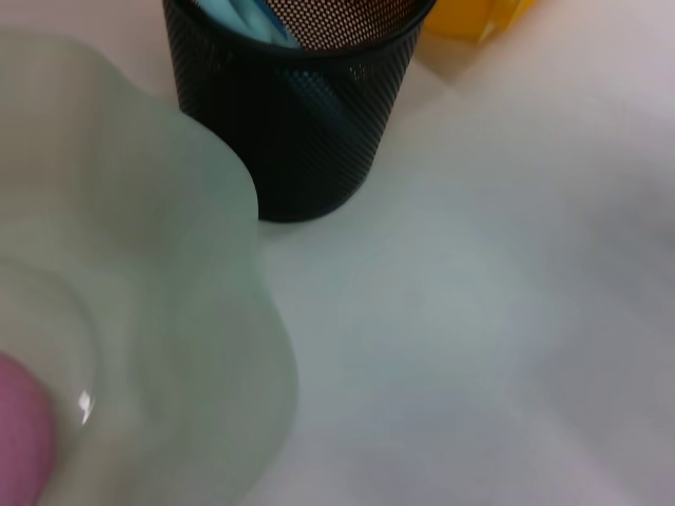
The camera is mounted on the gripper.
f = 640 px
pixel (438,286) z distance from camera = 26 centimetres
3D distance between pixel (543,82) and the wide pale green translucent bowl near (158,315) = 21 centimetres
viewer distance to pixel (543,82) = 31 centimetres
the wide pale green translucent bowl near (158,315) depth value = 23 centimetres
